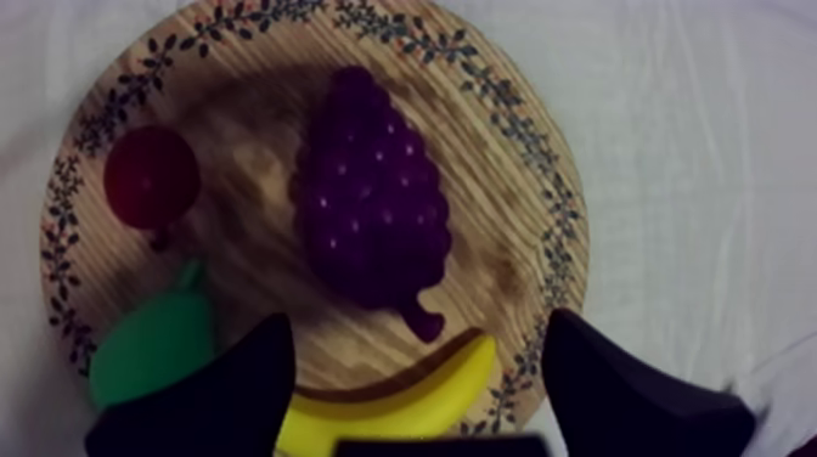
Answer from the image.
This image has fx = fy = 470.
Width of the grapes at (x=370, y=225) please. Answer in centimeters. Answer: 7.0 centimeters
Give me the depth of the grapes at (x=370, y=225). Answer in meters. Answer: 0.207 meters
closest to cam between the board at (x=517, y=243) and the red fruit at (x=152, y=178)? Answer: The red fruit
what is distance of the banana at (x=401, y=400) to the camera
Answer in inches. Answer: 9.6 inches
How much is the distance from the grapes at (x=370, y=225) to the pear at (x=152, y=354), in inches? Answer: 4.6 inches
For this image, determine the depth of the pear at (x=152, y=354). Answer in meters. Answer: 0.187 meters
